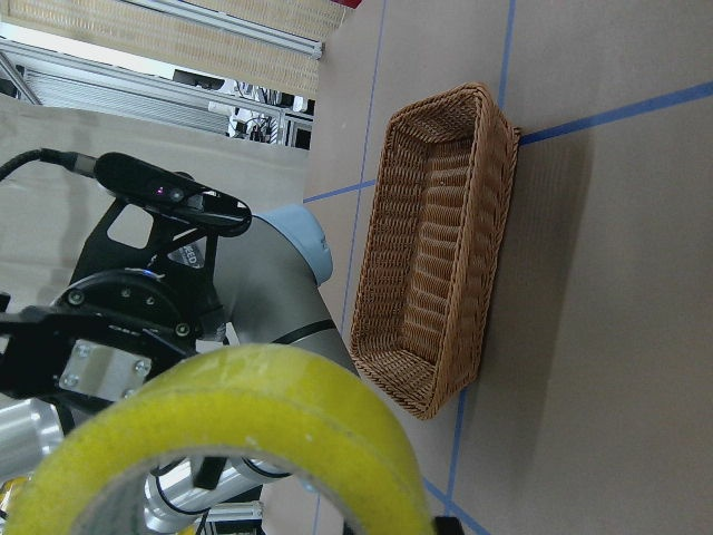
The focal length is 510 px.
Find the distance between pixel 302,333 and the camera.
~39.1 cm
quick q: pixel 107,283 under 61 cm from the cam? Return a boolean.
true
Determine whether pixel 654,266 is positioned at a distance of less than 50 cm from the camera. Return a boolean.
true
Quick one: depth of pixel 71,18?
~153.2 cm
i need the depth for pixel 236,159
~175.3 cm
the depth at pixel 165,429?
~10.4 cm
What is the depth value of pixel 703,212?
~34.6 cm
Distance from pixel 71,18 to pixel 654,266?
~174.2 cm
